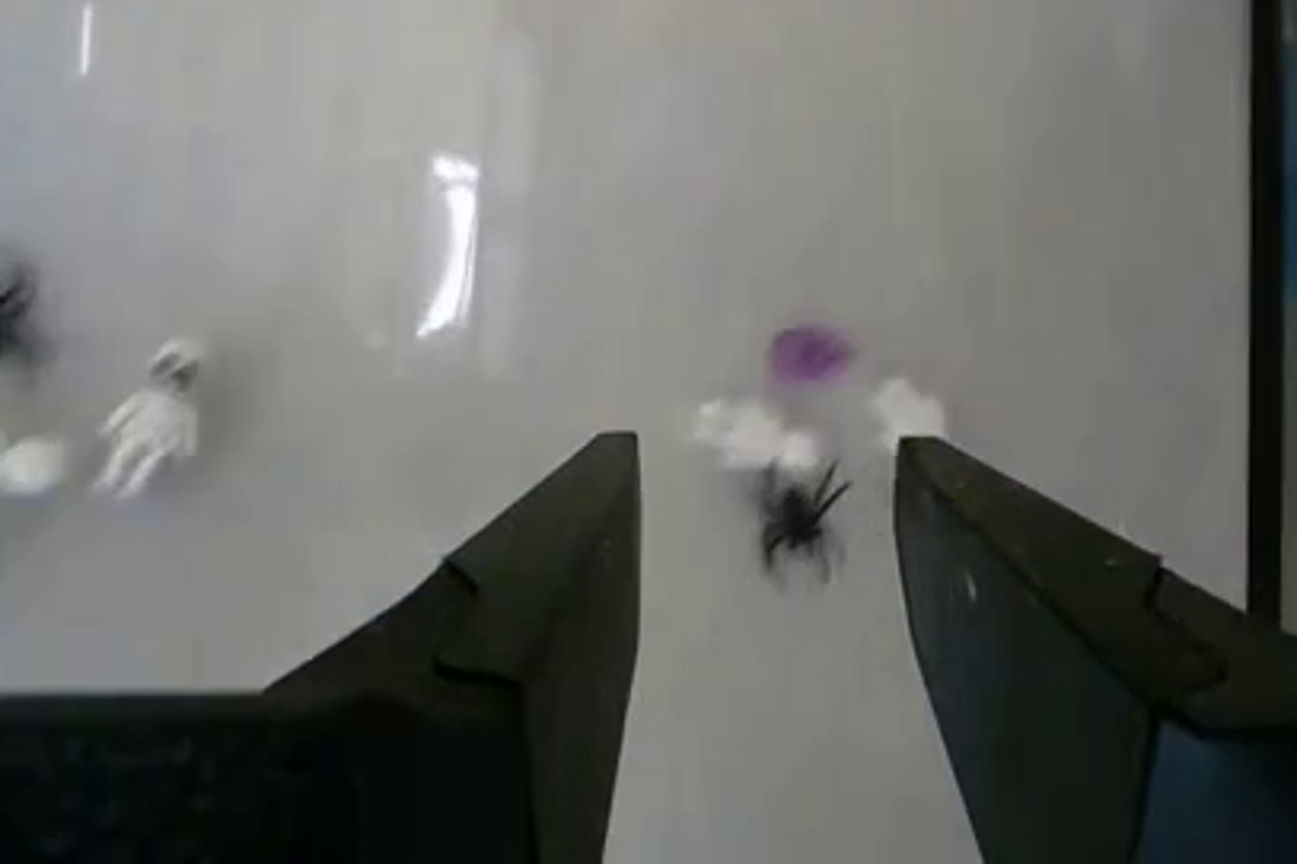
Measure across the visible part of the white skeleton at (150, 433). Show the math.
Real size ≈ 3.0 cm
Edge pixels: (144, 486), (160, 350)
Apparent size = √((160 − 144)² + (486 − 350)²) = 137 px
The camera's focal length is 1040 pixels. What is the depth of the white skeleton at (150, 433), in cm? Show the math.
Distance = focal length × real size / apparent size = 1040 × 3.0 / 137 = 22.8 cm
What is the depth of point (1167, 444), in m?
0.338
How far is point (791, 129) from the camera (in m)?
0.292
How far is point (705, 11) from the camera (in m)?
0.284
